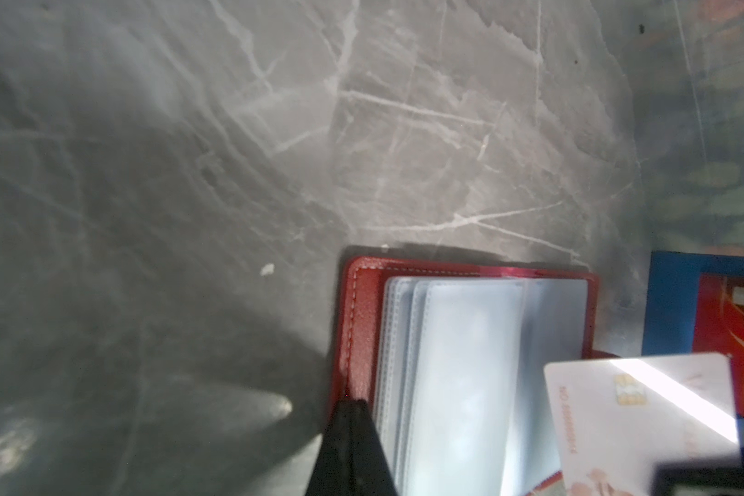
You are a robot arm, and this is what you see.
Question: gripper to the white credit card seen at x=641, y=414: go left or go right?
Answer: right

Question: How far ahead of the fingertips is the white credit card seen at x=641, y=414, measured along the gripper's pointing direction? [mm] Leave out the unit.
Answer: 16

